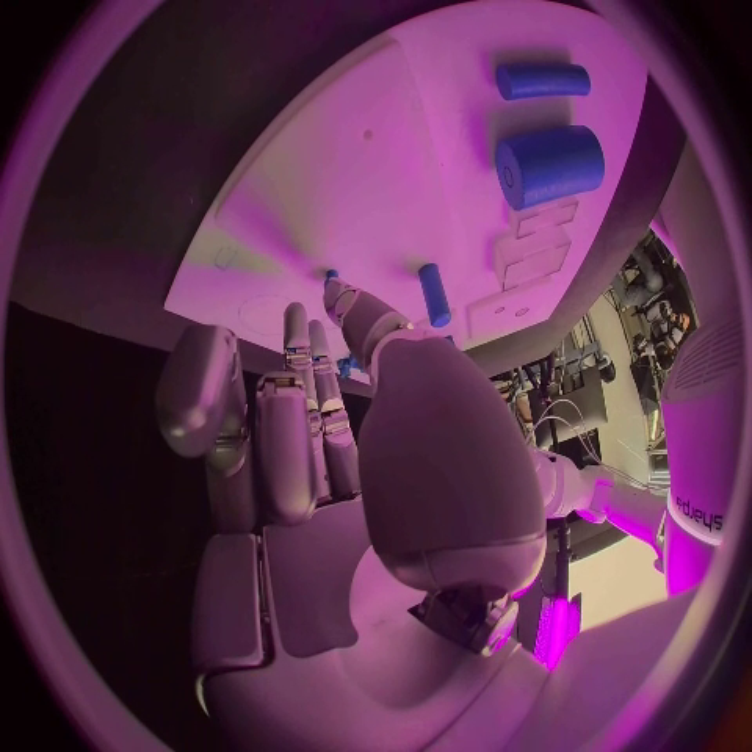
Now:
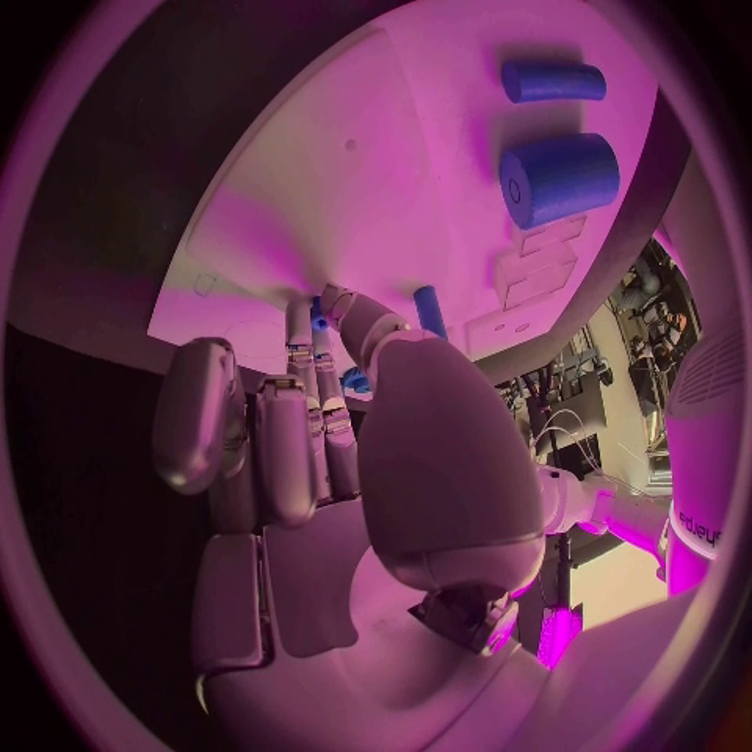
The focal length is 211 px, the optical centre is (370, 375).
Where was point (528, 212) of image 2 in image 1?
[520, 194]
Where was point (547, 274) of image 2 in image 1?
[543, 257]
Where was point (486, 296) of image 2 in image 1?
[486, 278]
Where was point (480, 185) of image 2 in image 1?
[478, 172]
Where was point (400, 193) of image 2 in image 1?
[407, 178]
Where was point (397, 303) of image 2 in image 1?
[401, 282]
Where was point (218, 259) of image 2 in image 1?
[242, 232]
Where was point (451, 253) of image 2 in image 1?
[453, 234]
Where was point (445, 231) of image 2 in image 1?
[447, 213]
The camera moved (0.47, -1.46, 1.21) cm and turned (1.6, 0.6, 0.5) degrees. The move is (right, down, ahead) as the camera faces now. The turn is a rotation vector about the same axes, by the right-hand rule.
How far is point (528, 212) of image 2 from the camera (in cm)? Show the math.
In image 1: (520, 194)
Lens distortion: too large to triangulate
Depth by eye ≈ 6.8 cm
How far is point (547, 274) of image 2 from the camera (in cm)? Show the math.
In image 1: (543, 257)
Lens distortion: too large to triangulate
Depth by eye ≈ 13.0 cm
